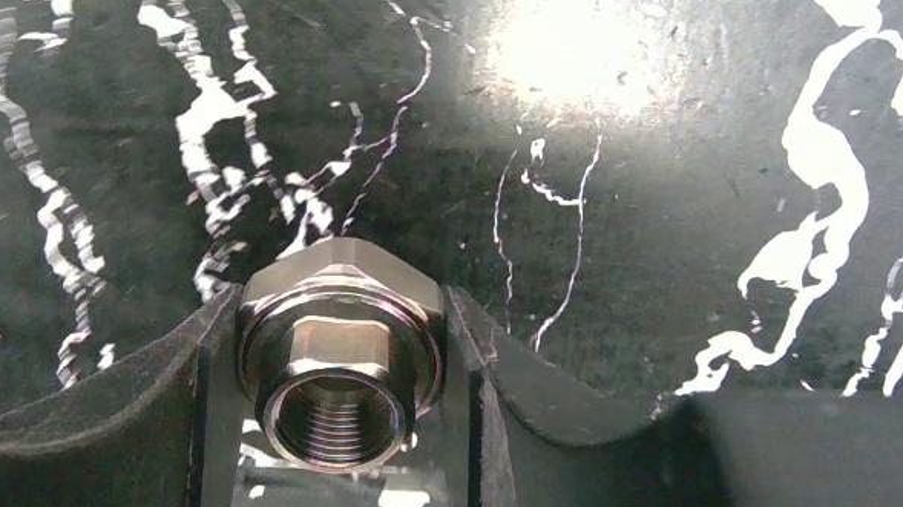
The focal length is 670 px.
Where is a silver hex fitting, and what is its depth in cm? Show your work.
Pixel: (342, 310)
Edge pixels: (341, 238), (341, 471)
Size in the image = 471 - 238 = 233 px
Real size ~ 4.4 cm
Depth = focal length * real size / size in the image = 670 * 4.4 / 233 = 12.7 cm
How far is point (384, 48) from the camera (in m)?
0.138
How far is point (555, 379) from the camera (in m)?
0.093
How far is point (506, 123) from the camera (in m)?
0.145
